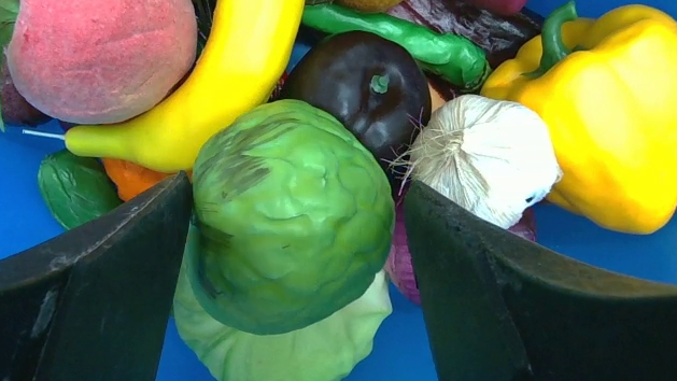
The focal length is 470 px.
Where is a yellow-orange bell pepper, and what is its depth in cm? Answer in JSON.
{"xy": [609, 75], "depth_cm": 15.7}
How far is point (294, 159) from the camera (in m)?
0.12
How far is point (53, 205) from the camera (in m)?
0.21
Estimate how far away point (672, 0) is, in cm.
16.5
